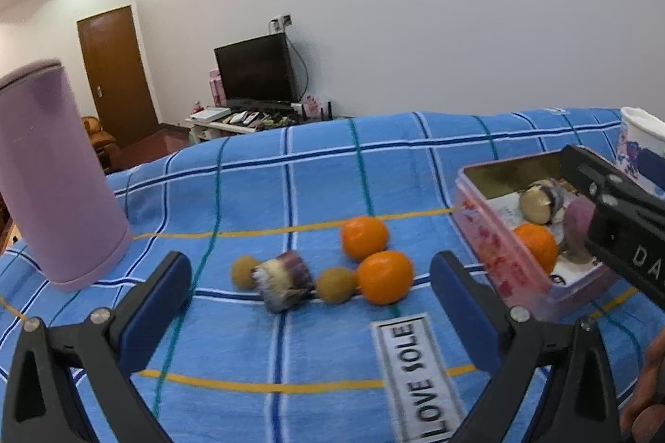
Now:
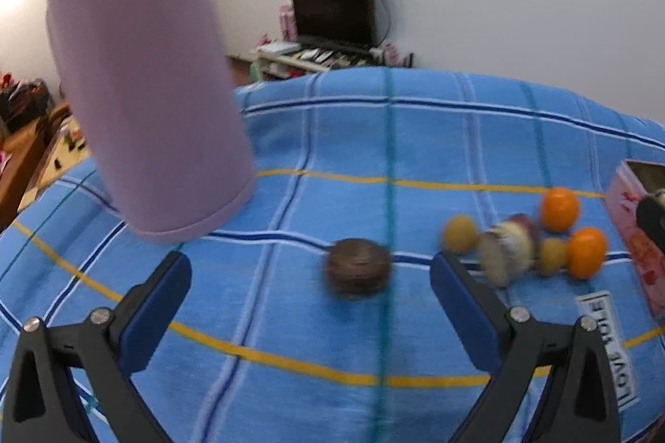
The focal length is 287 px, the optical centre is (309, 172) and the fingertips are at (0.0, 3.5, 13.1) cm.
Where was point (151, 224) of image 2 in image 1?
[59, 277]
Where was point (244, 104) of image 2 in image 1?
[127, 184]
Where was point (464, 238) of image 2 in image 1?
[245, 274]
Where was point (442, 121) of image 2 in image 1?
[260, 176]
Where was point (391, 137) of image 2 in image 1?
[219, 198]
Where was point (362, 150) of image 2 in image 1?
[199, 212]
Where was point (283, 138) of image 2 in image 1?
[150, 209]
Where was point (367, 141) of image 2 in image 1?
[203, 204]
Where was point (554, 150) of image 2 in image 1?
[380, 179]
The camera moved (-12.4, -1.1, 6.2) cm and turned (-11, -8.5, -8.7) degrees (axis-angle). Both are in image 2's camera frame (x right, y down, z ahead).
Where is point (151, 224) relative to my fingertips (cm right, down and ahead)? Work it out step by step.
Same point in image 1: (59, 277)
Lens distortion: too large to triangulate
Depth ≈ 19.4 cm
Right of the camera ≈ -12.1 cm
Down from the camera ≈ 4.0 cm
Offset = (right, down, depth) − fingertips = (-12.1, 4.0, 19.4) − (0.0, 3.5, 13.1) = (-12.1, 0.5, 6.3) cm
Between the fingers? no
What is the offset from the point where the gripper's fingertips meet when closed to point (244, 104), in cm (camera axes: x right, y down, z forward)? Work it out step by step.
Same point in image 1: (127, 184)
Lens distortion: too large to triangulate
Depth ≈ 31.1 cm
Right of the camera ≈ -7.3 cm
Down from the camera ≈ -7.7 cm
Offset = (right, down, depth) − fingertips = (-7.3, -7.7, 31.1) − (0.0, 3.5, 13.1) = (-7.3, -11.2, 18.0) cm
Between the fingers? no
